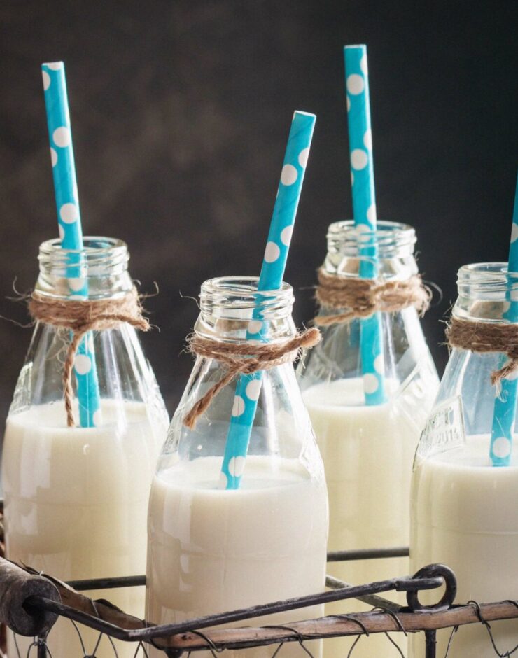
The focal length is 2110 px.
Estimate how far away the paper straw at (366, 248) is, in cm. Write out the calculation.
Opposite edges: (355, 45), (375, 404)
True span ≈ 14.0 cm
Apparent span = √((375 − 355)² + (404 − 45)²) = 360 px
Distance from the camera = focal length × true span ÷ apparent span = 2110 × 14.0 ÷ 360 = 82.1 cm
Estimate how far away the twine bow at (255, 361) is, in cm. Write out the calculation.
Opposite edges: (183, 421), (319, 330)
True span ≈ 5.6 cm
Apparent span = √((319 − 183)² + (421 − 330)²) = 164 px
Distance from the camera = focal length × true span ÷ apparent span = 2110 × 5.6 ÷ 164 = 72.0 cm
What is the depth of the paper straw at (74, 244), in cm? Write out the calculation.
Opposite edges: (53, 63), (92, 426)
True span ≈ 13.5 cm
Apparent span = √((92 − 53)² + (426 − 63)²) = 365 px
Distance from the camera = focal length × true span ÷ apparent span = 2110 × 13.5 ÷ 365 = 78.0 cm
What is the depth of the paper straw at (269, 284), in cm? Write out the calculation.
Opposite edges: (304, 111), (228, 488)
True span ≈ 13.1 cm
Apparent span = √((304 − 228)² + (488 − 111)²) = 385 px
Distance from the camera = focal length × true span ÷ apparent span = 2110 × 13.1 ÷ 385 = 71.8 cm
